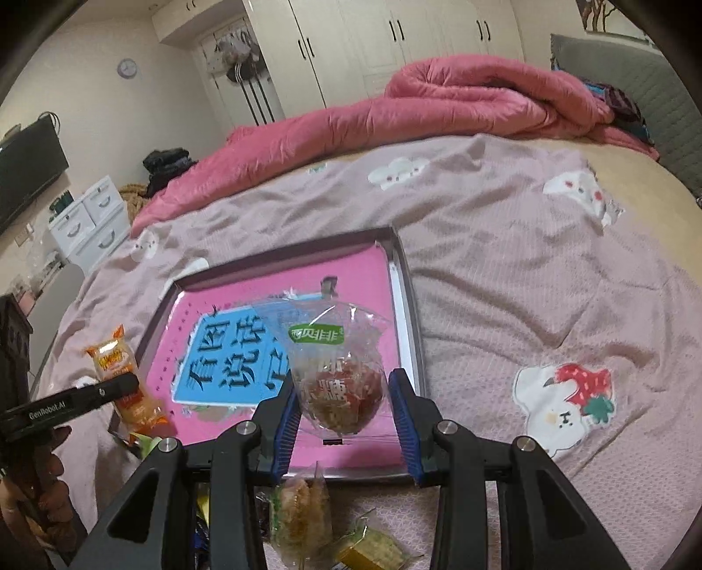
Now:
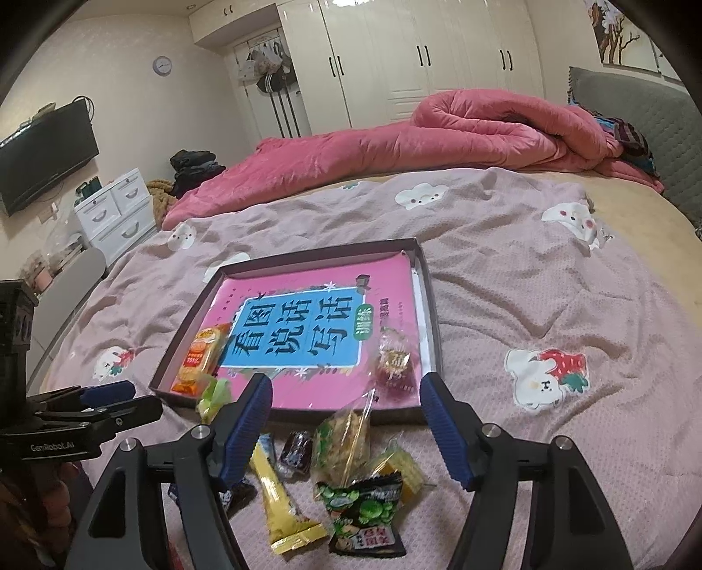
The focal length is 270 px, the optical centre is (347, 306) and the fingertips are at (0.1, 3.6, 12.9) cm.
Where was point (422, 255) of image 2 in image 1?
[400, 246]
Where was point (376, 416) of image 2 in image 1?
[341, 481]
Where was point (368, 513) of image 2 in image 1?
out of view
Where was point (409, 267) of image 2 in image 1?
[385, 262]
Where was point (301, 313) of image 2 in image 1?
[257, 333]
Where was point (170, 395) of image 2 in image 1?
[128, 440]
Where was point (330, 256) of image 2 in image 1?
[291, 255]
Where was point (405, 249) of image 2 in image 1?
[379, 239]
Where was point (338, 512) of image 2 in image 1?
out of view
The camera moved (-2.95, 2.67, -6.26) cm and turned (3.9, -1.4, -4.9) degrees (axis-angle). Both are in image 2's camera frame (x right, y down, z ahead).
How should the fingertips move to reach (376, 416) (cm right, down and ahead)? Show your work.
Same point in image 1: (341, 481)
Lens distortion: too large to triangulate
Estimated depth ≈ 18.4 cm
Right of the camera ≈ 2.1 cm
Down from the camera ≈ 8.0 cm
Offset = (right, down, depth) - fingertips = (2.1, 8.0, 18.4) - (0.1, 3.6, 12.9) = (2.0, 4.4, 5.5) cm
Would the fingertips close on that exact spot? no
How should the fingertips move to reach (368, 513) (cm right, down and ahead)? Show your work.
Same point in image 1: out of view, so can't triangulate
Estimated depth ≈ 11.9 cm
Right of the camera ≈ 1.2 cm
Down from the camera ≈ 11.7 cm
Offset = (right, down, depth) - fingertips = (1.2, 11.7, 11.9) - (0.1, 3.6, 12.9) = (1.1, 8.1, -1.0) cm
Would the fingertips close on that exact spot? no
